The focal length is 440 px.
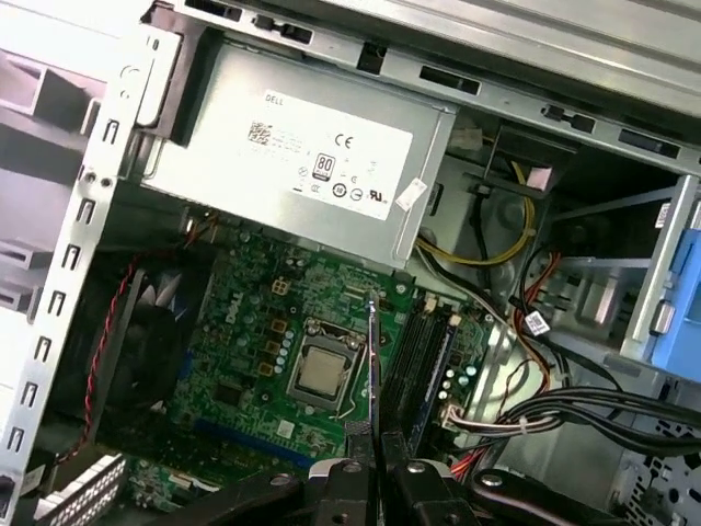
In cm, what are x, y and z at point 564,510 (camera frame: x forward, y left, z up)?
(8.9, -4.5, -5.0)

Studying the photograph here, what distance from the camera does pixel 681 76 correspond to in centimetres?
17.7

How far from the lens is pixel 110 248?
0.696 ft

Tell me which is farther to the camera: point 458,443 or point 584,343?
point 458,443

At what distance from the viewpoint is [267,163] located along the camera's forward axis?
206mm

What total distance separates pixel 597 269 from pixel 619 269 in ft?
0.093

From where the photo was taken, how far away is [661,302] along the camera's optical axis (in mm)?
195

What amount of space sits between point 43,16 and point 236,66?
10.98 inches

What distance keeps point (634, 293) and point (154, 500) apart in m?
0.416

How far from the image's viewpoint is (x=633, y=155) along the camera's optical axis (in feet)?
0.618

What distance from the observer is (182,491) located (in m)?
0.354

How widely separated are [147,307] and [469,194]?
25.0 cm

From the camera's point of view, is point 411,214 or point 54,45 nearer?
point 411,214

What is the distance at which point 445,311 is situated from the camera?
0.330 metres

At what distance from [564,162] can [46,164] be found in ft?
1.184

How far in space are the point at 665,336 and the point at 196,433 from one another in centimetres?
31.1

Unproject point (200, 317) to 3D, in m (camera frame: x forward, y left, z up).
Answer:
(0.353, 0.120, -0.040)

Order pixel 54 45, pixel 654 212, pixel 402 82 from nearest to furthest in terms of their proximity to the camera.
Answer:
pixel 402 82 < pixel 654 212 < pixel 54 45

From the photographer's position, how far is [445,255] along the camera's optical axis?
1.046ft

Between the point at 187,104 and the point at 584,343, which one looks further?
the point at 584,343

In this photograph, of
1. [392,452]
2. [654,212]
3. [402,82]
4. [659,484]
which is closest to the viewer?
[392,452]

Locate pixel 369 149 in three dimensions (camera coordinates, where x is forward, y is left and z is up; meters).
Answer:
(0.203, -0.010, 0.055)

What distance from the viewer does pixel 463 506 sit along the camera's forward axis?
88 millimetres
